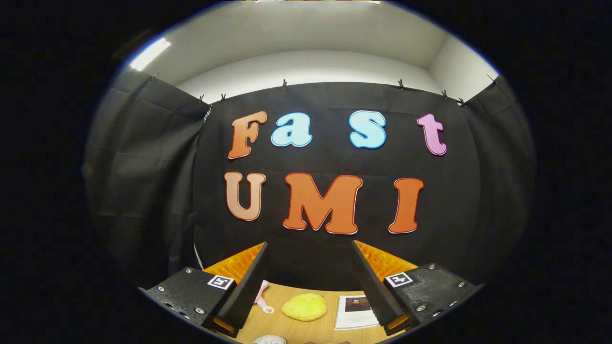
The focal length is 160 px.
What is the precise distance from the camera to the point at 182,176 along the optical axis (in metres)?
0.942

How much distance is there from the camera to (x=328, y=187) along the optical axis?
0.815m

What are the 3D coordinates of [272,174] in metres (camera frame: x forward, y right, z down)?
(0.907, -0.220, -0.028)

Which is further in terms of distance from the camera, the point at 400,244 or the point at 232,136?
the point at 232,136

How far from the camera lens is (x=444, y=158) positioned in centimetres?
68.7

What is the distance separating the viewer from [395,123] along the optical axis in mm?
792

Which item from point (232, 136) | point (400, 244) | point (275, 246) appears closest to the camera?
point (400, 244)

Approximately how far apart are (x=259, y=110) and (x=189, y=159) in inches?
29.42

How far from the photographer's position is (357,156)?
80.9 cm

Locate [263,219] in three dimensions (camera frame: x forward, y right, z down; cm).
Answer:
(87.9, -27.7, 27.9)

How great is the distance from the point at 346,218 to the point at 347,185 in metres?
0.199

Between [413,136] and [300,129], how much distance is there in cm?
69.0

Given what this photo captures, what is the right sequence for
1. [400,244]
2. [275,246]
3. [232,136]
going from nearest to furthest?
[400,244]
[275,246]
[232,136]

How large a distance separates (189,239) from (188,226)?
0.424ft

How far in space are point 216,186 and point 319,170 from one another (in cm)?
76.5

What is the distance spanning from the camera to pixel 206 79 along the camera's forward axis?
1627mm

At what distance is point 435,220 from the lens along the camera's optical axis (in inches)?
25.52

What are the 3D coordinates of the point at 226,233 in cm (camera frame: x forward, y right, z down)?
(93.4, -58.7, 44.6)

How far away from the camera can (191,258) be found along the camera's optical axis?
0.820m

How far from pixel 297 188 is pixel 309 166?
0.155 metres

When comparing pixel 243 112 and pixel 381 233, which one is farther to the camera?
pixel 243 112

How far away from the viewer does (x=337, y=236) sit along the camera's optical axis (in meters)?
0.769

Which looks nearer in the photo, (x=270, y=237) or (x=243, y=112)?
(x=270, y=237)
